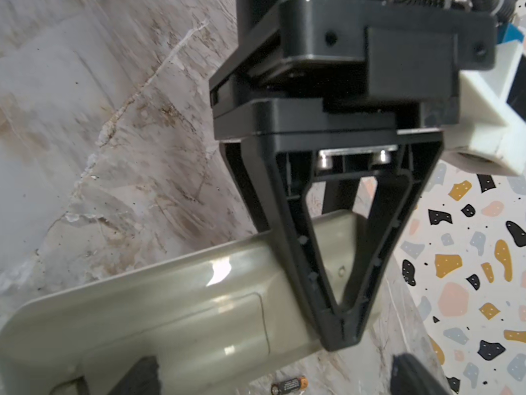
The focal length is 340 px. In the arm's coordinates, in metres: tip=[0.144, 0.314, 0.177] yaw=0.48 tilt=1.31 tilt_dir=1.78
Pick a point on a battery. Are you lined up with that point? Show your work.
Battery: pixel (293, 384)
Going straight down, the gripper lands at: (210, 392)
Error right in the image ~ 0.184 m
Error up in the image ~ 0.051 m
Image right, in the arm's axes = (cos(yaw), sin(yaw)) = (cos(0.48), sin(0.48)) = (0.887, 0.462)
Image up, in the arm's axes = (-sin(yaw), cos(yaw)) = (-0.462, 0.887)
Move = error right * image right + error up * image up = 0.184 * (0.887, 0.462) + 0.051 * (-0.462, 0.887) = (0.140, 0.130) m
Goal = tip + move = (0.144, 0.314) + (0.140, 0.130) = (0.284, 0.444) m
Length of the move = sqrt(0.140**2 + 0.130**2) = 0.191 m
Lined up (within 0.02 m)? 0.191 >= 0.02, so no
